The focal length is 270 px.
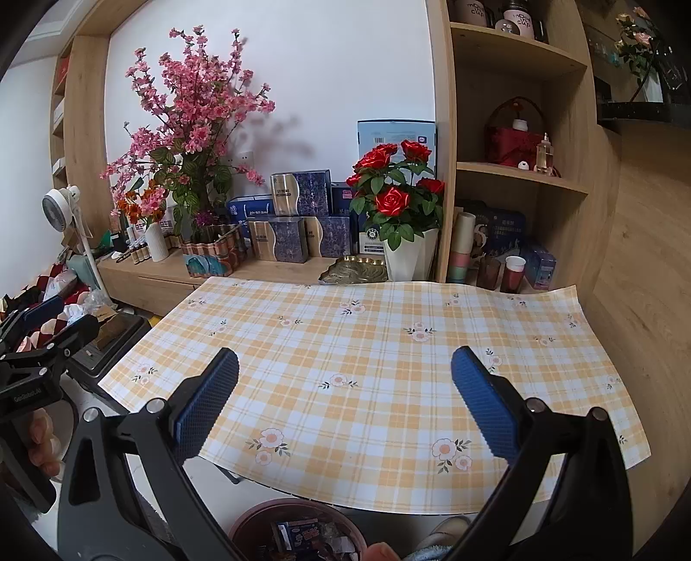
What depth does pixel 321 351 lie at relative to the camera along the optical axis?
0.53 m

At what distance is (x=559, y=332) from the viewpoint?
50.5 centimetres

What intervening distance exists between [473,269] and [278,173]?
762 millimetres

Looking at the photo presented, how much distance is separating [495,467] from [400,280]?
22.54 inches

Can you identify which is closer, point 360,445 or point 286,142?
point 360,445

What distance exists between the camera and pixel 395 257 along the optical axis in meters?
0.74

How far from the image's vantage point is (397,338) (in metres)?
0.56

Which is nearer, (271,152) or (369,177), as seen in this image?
(369,177)

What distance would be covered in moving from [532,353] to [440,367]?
0.748 feet

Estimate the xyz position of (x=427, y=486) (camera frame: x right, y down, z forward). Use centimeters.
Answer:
(11.2, 29.0, 27.0)

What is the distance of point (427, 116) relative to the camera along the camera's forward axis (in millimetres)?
810

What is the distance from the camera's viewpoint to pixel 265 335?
0.58m

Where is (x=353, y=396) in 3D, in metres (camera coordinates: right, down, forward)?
(0.013, 0.208, 0.427)

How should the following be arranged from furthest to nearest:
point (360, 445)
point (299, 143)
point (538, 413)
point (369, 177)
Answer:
point (299, 143)
point (369, 177)
point (360, 445)
point (538, 413)

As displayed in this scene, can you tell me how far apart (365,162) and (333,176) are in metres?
0.44

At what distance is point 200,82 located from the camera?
2.477ft

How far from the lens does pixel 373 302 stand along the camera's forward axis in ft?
2.25
